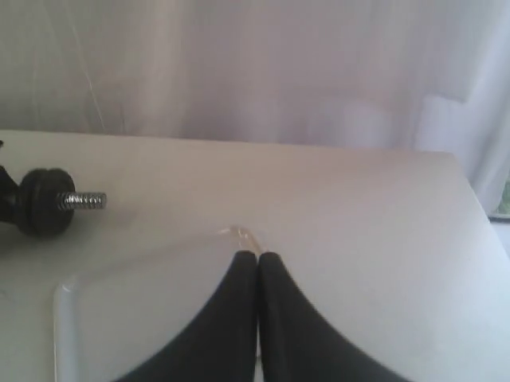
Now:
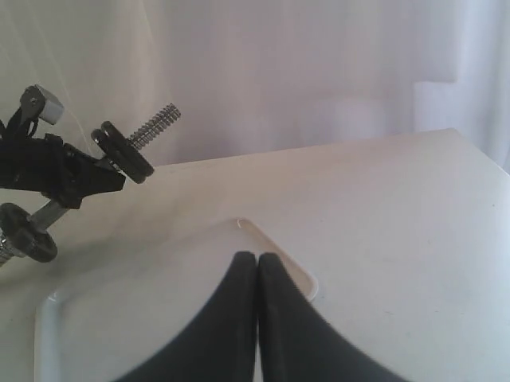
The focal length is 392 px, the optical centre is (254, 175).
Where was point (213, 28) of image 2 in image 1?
[239, 20]
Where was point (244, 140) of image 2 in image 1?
[251, 128]
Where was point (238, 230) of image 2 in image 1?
[238, 234]
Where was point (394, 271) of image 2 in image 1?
[372, 307]
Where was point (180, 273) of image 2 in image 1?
[183, 273]
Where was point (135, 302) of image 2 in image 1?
[141, 297]
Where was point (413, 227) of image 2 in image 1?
[395, 262]
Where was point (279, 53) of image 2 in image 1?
[300, 54]
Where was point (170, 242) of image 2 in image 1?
[174, 235]
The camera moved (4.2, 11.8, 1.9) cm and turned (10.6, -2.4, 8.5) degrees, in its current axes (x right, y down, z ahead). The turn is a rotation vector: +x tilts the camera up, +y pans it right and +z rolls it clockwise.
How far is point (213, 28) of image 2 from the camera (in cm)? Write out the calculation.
Match in image 1: (239, 20)
Lens distortion: small
Corrected for the turn = (239, 20) rotated by (-10.6, 2.4, -8.5) degrees = (239, 101)
Shift in y = 101 - 28 = 73 px
Pixels from centre = 101 - 175 = -74 px
Depth = (focal length * move down - pixels from centre * move ahead) / shift = (392 * 11.8 - (-74) * 1.9) / 73 = (4625.6 - (-140.6)) / 73 = 4766.2 / 73 = 65.3 cm
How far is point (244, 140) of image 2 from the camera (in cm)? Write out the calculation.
Match in image 1: (251, 128)
Lens distortion: small
Corrected for the turn = (251, 128) rotated by (-10.6, 2.4, -8.5) degrees = (266, 200)
Shift in y = 200 - 140 = 60 px
Pixels from centre = 200 - 175 = 25 px
Depth = (focal length * move down - pixels from centre * move ahead) / shift = (392 * 11.8 - 25 * 1.9) / 60 = (4625.6 - 47.5) / 60 = 4578.1 / 60 = 76.3 cm
